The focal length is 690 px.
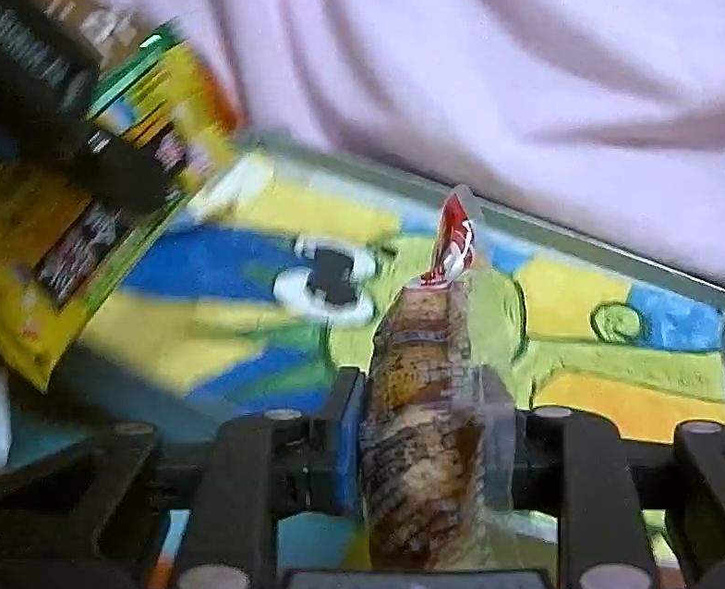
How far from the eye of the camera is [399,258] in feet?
1.306

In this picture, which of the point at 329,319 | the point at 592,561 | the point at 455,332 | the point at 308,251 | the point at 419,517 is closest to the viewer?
the point at 592,561

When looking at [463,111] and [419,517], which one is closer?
[419,517]

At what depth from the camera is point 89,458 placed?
0.083 m

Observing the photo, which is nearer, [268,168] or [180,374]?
[180,374]

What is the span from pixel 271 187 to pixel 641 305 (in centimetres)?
24.5

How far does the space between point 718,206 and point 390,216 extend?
8.67 inches

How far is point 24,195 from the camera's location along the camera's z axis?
0.581ft

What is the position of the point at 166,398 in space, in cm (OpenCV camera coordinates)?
(-6.8, 3.7, 23.1)

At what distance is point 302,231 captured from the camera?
0.403 meters

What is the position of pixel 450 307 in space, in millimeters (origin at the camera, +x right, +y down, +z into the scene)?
(17, 3, 136)

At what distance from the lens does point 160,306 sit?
1.023 ft

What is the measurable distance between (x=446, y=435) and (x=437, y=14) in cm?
38.3

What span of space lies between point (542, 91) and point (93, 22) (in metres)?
0.284

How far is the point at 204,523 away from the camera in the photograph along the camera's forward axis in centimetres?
7.1

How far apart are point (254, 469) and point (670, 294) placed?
1.242 feet

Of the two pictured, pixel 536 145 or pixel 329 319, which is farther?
pixel 536 145

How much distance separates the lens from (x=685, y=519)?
0.081m

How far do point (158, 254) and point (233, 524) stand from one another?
0.294m

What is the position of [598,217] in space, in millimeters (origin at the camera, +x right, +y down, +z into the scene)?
(148, -47, 412)

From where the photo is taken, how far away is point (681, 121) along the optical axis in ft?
1.335

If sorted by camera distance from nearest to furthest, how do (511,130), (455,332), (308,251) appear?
(455,332)
(308,251)
(511,130)

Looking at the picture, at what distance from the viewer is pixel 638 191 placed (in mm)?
414
